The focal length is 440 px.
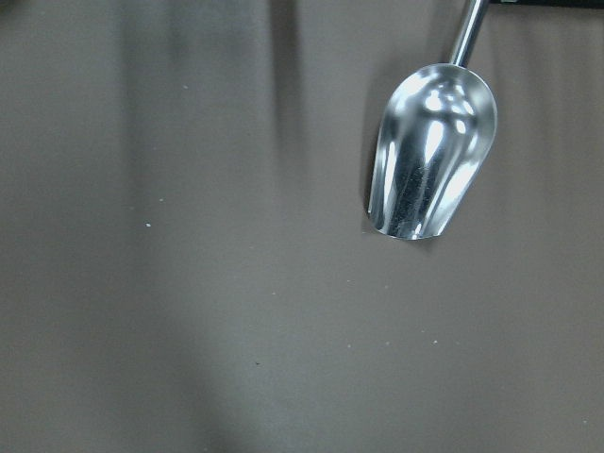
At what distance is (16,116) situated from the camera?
34.5cm

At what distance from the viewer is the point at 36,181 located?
0.348m

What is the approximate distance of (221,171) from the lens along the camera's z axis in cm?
37.3

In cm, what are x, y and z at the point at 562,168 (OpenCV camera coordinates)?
(25.3, -5.5, 42.4)

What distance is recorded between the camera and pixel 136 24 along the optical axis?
1.180 feet

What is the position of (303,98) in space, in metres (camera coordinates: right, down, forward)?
(0.000, -0.111, 0.383)

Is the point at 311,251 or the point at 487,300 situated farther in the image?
the point at 487,300

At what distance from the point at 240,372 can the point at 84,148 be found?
0.227 m

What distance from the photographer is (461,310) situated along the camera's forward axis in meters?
0.408

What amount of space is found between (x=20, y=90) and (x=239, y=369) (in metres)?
0.289

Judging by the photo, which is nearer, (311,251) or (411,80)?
(411,80)

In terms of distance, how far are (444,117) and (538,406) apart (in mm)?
293

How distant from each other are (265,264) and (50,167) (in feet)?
0.626

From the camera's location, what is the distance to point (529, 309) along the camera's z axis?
1.376 feet

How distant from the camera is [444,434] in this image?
406mm

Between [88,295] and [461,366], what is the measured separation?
336 millimetres

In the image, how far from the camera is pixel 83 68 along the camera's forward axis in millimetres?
353

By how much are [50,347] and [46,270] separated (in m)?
0.063

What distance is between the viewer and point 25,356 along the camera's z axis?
0.348 meters

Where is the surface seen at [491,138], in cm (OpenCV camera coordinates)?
(15.9, -7.4, 37.0)

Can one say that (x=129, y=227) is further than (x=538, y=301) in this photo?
No
